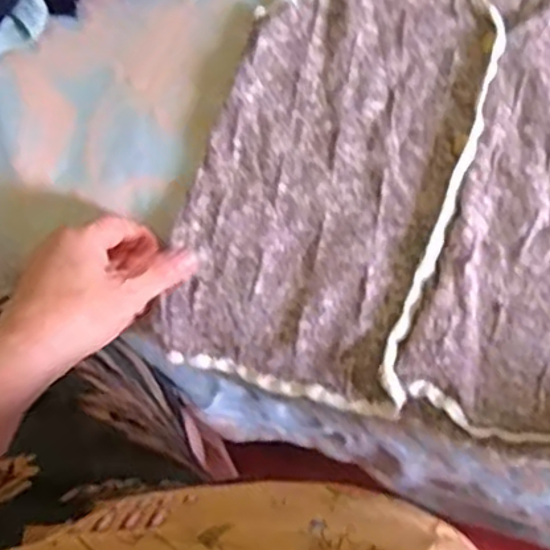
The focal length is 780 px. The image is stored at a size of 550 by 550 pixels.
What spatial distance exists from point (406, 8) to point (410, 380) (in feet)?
0.92

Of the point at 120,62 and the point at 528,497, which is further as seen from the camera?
the point at 120,62

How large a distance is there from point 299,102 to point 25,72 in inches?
8.25

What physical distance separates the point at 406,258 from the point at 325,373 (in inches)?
3.88

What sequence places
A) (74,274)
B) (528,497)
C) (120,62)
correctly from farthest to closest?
(120,62), (528,497), (74,274)

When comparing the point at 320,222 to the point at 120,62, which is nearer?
the point at 320,222

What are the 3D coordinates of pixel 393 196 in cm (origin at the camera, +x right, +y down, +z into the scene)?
(8.3, -5.5, 54.2)

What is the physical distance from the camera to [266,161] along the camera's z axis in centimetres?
56.1

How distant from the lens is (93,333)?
19.46 inches

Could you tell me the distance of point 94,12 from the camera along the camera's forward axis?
0.62 metres

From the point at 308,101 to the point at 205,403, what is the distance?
31.4cm

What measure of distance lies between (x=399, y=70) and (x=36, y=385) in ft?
1.08

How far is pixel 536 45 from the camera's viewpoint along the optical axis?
0.56m

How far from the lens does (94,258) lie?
1.688 ft

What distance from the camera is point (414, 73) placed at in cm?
56.9

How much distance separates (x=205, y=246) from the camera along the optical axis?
0.56 metres

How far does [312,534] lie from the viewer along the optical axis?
339mm

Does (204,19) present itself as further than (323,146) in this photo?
Yes

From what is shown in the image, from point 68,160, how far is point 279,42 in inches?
6.94

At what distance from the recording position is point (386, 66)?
1.875ft

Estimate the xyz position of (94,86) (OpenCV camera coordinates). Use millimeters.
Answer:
(-131, -139, 613)

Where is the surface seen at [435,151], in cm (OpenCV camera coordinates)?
(11.4, -8.7, 54.7)

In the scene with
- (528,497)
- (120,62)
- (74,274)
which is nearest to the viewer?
(74,274)
